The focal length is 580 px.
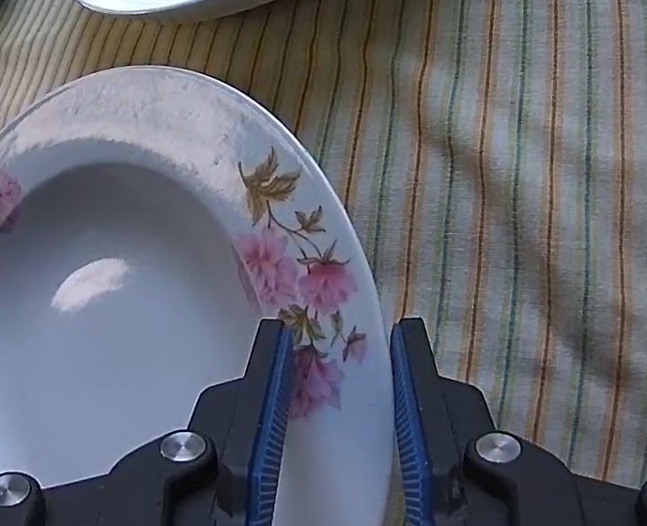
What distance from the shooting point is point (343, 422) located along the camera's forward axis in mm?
120

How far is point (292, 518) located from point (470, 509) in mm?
60

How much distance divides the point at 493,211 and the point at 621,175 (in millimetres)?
34

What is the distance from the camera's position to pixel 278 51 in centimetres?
17.5

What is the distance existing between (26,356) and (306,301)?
120 mm

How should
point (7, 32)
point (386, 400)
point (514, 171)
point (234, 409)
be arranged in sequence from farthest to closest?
point (7, 32) → point (514, 171) → point (386, 400) → point (234, 409)

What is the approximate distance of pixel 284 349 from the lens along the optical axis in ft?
0.38

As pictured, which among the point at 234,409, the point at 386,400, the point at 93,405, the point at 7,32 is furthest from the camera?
the point at 7,32

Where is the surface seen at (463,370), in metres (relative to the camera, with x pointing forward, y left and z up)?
(0.137, -0.034, -0.027)

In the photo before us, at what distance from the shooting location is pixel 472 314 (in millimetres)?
139

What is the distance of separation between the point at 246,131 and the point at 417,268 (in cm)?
5.6

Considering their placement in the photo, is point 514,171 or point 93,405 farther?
point 93,405

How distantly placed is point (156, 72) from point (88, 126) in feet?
0.10

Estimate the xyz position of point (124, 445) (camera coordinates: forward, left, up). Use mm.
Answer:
(165, 60, -57)

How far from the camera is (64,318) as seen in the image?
18.4cm

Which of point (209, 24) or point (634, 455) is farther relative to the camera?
point (209, 24)

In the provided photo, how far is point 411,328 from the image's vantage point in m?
0.12

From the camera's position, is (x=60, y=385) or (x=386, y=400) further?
(x=60, y=385)

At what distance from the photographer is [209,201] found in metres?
0.15

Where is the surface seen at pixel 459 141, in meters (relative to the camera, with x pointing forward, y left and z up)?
(0.143, -0.035, 0.031)

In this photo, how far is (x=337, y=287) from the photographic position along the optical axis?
0.13 m

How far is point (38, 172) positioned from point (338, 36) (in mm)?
111

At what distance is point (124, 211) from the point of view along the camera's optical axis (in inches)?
6.78
